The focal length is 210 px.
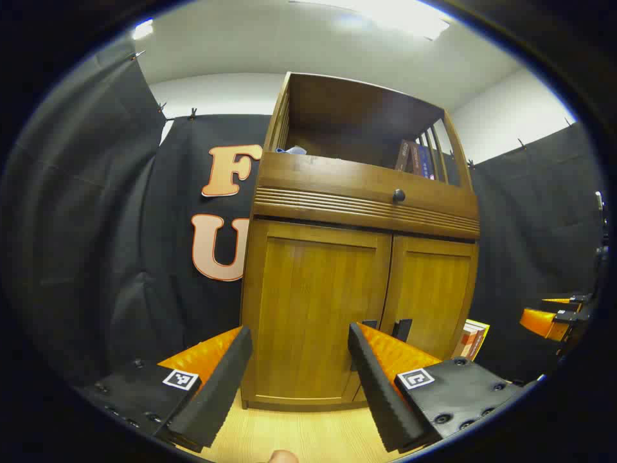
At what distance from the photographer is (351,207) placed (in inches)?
15.43

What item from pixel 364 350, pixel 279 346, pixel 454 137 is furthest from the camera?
pixel 454 137

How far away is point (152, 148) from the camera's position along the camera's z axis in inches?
30.47

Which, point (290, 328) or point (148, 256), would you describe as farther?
point (148, 256)

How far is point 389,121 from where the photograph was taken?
688 millimetres

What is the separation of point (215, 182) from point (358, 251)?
0.801 meters

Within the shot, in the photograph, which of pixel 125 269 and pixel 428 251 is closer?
pixel 428 251

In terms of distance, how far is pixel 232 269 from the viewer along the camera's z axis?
858 millimetres

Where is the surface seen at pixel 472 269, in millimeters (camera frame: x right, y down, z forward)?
(430, 110, 403)

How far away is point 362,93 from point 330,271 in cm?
67.8

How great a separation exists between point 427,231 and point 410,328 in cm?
25.2

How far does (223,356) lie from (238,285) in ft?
2.782

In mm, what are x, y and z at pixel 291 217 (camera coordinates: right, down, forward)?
(-31, -30, 376)

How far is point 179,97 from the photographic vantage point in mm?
952

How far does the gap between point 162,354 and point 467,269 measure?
4.386 ft

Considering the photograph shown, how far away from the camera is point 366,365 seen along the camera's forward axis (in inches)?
3.52

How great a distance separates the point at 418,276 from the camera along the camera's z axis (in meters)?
0.394

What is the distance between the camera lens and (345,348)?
1.194 feet

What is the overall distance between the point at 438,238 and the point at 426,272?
9.5 cm

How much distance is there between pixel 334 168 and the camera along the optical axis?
0.409m

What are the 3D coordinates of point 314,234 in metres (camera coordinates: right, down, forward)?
(0.011, 0.006, 0.382)

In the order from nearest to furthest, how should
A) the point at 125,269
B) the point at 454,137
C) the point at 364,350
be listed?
the point at 364,350
the point at 454,137
the point at 125,269

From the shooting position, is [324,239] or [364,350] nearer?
[364,350]
